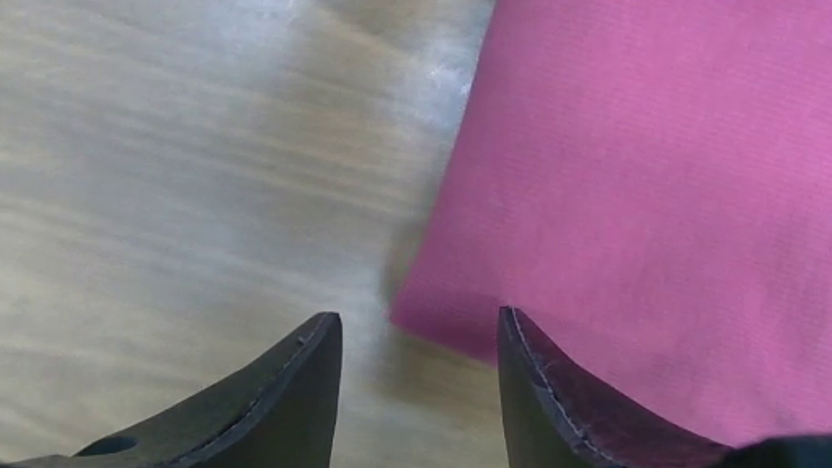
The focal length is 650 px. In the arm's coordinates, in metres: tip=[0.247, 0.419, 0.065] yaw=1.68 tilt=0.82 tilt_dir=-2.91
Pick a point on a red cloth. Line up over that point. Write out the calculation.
Red cloth: at (703, 175)
Where the gripper would land: (436, 306)
Offset right in the image ≈ 0.069 m
Offset up in the image ≈ 0.035 m
Image right, in the arm's axes = (cos(yaw), sin(yaw)) = (cos(1.68), sin(1.68)) = (-0.109, 0.994)
Image up, in the arm's axes = (-sin(yaw), cos(yaw)) = (-0.994, -0.109)
Move = offset right * image right + offset up * image up = 0.069 * (-0.109, 0.994) + 0.035 * (-0.994, -0.109) = (-0.042, 0.065) m
Goal = tip + move = (0.247, 0.419) + (-0.042, 0.065) = (0.205, 0.484) m
Distance to move = sqrt((-0.042)^2 + 0.065^2) = 0.077 m
Lined up to begin with (within 0.02 m)? 0.077 >= 0.02, so no
